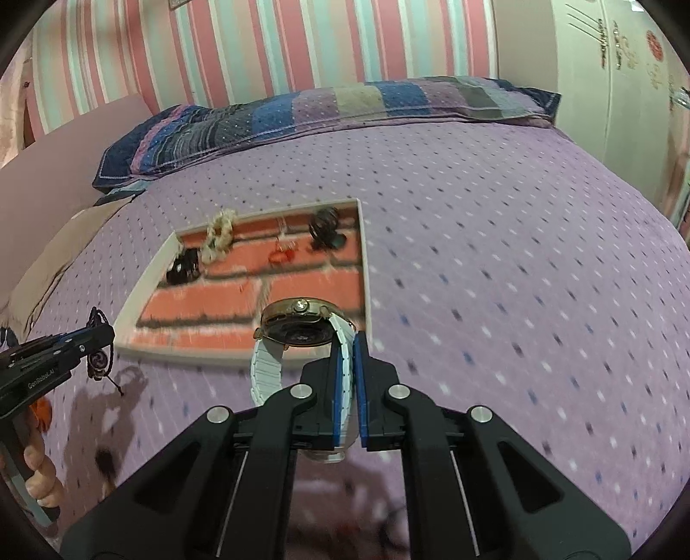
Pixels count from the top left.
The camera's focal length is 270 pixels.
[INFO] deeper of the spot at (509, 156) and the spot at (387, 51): The spot at (387, 51).
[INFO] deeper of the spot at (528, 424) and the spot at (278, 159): The spot at (278, 159).
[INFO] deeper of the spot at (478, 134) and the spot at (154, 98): The spot at (154, 98).
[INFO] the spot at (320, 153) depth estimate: 0.67 m.
